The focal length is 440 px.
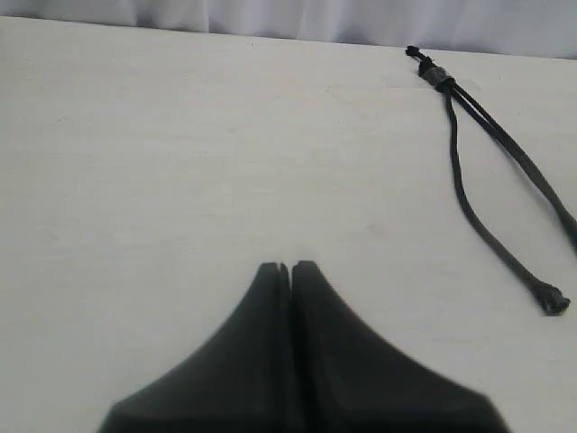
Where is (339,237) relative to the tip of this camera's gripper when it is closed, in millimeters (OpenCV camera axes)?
(41, 2, 240)

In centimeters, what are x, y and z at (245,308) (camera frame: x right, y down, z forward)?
(-0.8, 2.3, 9.0)

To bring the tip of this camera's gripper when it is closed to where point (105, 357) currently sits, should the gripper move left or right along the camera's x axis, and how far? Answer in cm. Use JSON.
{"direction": "left", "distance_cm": 10.6}

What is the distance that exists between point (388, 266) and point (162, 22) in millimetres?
459

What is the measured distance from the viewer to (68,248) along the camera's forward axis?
312mm

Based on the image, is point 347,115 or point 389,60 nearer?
point 347,115

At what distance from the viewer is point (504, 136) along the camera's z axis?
0.512 meters

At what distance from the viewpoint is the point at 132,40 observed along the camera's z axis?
57.2cm

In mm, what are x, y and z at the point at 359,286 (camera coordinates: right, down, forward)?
(53, 66, 325)

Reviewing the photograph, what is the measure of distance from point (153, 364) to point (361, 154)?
0.933ft

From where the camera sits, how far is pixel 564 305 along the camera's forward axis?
0.335 m

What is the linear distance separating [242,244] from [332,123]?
0.211m

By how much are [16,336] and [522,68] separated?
2.407ft

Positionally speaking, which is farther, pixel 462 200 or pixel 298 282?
pixel 462 200

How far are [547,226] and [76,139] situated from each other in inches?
17.13

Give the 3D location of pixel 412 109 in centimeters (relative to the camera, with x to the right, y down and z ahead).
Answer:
(15.3, -10.6, 54.2)

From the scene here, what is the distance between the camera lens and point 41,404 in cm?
23.4

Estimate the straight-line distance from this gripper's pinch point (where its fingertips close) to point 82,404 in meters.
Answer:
0.178

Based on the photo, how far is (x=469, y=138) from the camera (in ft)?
1.674

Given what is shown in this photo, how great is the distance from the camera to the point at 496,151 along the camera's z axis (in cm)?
49.6

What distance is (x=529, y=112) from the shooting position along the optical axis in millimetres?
581

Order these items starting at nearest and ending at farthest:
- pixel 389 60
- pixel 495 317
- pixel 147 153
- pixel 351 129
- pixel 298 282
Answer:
pixel 298 282 < pixel 495 317 < pixel 147 153 < pixel 351 129 < pixel 389 60

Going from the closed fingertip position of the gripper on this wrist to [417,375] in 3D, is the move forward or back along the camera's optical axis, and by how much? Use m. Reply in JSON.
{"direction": "back", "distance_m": 0.056}

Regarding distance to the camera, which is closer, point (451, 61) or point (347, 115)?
point (347, 115)

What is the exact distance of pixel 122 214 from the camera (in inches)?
13.54

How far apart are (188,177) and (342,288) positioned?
16.5 centimetres

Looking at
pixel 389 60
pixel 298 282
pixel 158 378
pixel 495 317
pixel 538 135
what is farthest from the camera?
pixel 389 60
